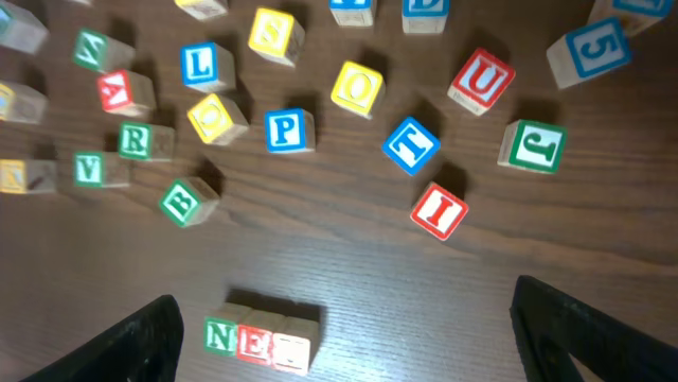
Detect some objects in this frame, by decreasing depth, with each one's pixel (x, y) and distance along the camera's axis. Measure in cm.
1. wooden letter block: [16, 176]; 31.1 cm
2. wooden letter block: [91, 169]; 29.4 cm
3. wooden letter block: [94, 51]; 28.6 cm
4. wooden letter block: [137, 141]; 28.3 cm
5. wooden letter block: [128, 93]; 28.1 cm
6. wooden letter block: [220, 328]; 27.7 cm
7. wooden letter block: [189, 202]; 27.5 cm
8. wooden letter block: [216, 119]; 26.6 cm
9. wooden letter block: [207, 67]; 26.4 cm
10. wooden letter block: [296, 344]; 26.4 cm
11. wooden letter block: [287, 131]; 25.5 cm
12. wooden letter block: [277, 36]; 25.2 cm
13. wooden letter block: [359, 89]; 24.1 cm
14. wooden letter block: [438, 211]; 23.5 cm
15. wooden letter block: [483, 80]; 22.4 cm
16. wooden letter block: [529, 145]; 22.1 cm
17. wooden letter block: [589, 52]; 21.0 cm

